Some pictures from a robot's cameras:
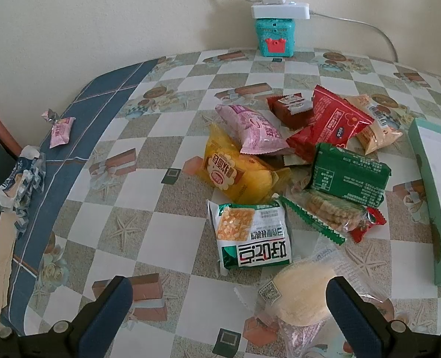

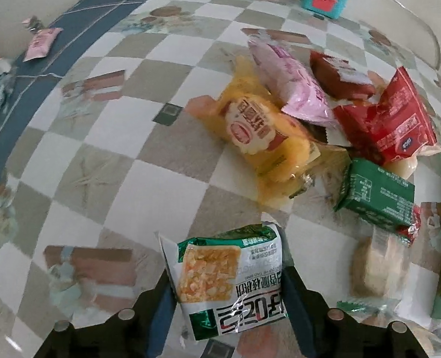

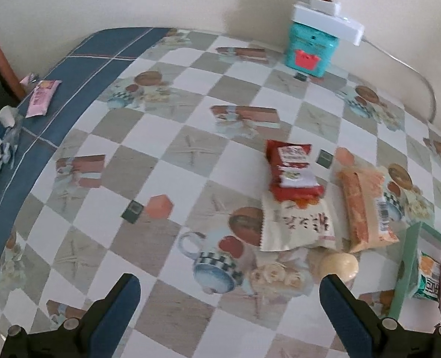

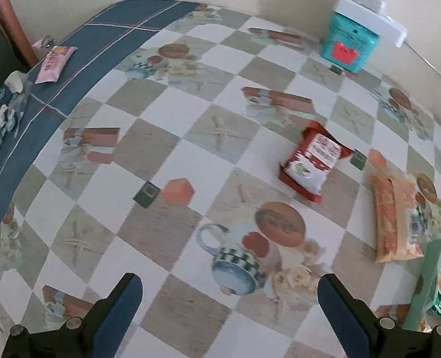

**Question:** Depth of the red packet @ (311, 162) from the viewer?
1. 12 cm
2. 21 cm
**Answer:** 2

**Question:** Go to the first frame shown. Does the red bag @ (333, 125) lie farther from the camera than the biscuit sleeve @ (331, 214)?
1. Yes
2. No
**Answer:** 1

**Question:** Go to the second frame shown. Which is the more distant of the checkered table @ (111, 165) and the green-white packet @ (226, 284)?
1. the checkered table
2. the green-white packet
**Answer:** 1

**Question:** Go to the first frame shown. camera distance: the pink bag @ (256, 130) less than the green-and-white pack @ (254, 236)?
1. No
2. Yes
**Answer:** 1

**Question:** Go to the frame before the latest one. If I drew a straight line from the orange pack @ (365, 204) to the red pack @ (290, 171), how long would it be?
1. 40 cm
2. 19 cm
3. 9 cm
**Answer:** 3

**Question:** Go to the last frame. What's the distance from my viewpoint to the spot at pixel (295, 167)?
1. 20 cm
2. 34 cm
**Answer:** 1

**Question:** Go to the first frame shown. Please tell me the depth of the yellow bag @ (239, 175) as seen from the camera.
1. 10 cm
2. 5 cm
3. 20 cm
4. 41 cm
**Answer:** 3

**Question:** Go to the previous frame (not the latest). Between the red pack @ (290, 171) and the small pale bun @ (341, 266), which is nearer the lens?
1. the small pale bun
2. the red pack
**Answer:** 1

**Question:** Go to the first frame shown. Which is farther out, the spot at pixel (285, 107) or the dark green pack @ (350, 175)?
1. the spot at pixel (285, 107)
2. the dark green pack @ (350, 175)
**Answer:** 1

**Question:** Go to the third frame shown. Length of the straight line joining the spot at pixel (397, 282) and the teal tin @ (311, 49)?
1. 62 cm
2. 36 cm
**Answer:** 2

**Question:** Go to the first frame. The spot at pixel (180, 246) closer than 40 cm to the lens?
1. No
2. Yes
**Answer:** 2

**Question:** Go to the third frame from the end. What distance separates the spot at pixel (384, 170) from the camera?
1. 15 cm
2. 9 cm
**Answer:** 1

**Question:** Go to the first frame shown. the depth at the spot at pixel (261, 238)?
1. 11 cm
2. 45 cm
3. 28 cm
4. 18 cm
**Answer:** 4

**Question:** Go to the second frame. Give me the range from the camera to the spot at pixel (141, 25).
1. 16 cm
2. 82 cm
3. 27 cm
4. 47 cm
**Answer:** 3

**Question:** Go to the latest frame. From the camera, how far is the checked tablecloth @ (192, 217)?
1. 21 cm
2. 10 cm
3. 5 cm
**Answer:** 1

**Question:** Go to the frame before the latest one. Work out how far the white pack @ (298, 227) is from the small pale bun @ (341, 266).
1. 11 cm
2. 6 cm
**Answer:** 2

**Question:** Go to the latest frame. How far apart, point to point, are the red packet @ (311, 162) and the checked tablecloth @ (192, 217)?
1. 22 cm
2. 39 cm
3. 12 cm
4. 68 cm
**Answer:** 3

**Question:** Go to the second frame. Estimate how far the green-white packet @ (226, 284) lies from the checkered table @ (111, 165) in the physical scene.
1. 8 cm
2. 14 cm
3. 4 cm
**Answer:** 2

